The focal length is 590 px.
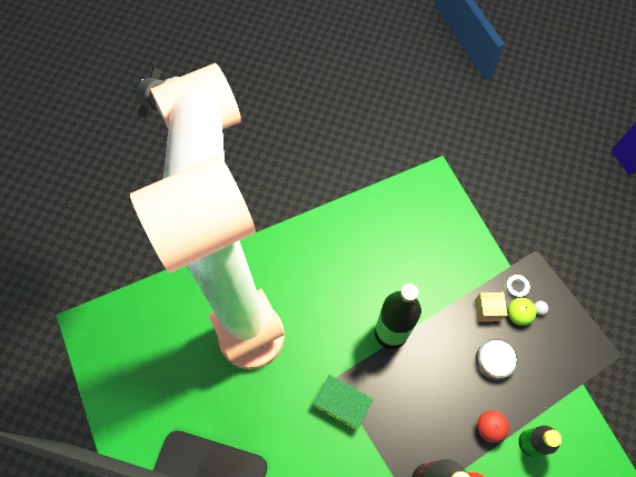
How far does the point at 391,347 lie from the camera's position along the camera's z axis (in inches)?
50.78

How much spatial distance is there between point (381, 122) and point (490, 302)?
1304mm

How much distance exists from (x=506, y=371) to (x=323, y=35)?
1.84 meters

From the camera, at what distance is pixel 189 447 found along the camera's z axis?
1.22 metres

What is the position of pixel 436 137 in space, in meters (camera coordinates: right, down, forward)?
(0.483, -0.413, 2.406)

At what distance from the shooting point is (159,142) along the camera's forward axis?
2.40 metres

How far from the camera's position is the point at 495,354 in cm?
126.5

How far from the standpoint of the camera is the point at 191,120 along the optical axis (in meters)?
0.88

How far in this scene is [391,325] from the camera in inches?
44.75

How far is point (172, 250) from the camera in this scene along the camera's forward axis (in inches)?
27.72

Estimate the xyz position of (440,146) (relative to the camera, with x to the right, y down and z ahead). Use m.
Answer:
(0.498, -0.374, 2.389)

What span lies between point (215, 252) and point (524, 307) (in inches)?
30.86

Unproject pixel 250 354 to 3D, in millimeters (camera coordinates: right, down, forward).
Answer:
(-143, 246, 1272)

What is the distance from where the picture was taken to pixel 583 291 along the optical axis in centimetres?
214.8

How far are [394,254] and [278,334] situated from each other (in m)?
0.36

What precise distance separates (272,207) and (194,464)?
4.012ft

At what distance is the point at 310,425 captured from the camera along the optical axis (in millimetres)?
1248
